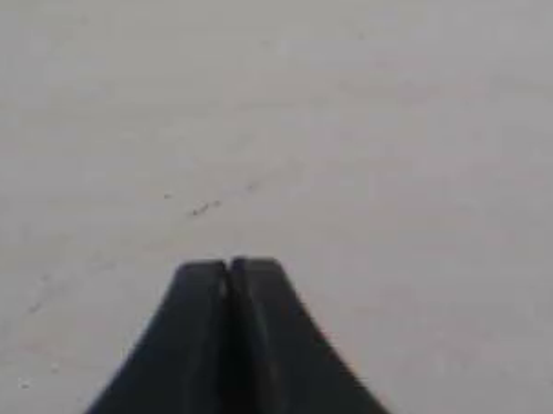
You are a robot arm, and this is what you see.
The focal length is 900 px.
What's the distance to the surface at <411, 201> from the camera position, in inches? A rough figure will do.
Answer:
15 inches
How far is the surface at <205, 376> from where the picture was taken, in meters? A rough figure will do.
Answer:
0.09 meters
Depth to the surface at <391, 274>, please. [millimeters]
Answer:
354 millimeters
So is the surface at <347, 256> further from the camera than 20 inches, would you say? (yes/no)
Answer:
No
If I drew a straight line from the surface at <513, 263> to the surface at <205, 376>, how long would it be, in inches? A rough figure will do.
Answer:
11 inches
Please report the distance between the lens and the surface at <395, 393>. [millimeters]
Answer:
317 millimeters
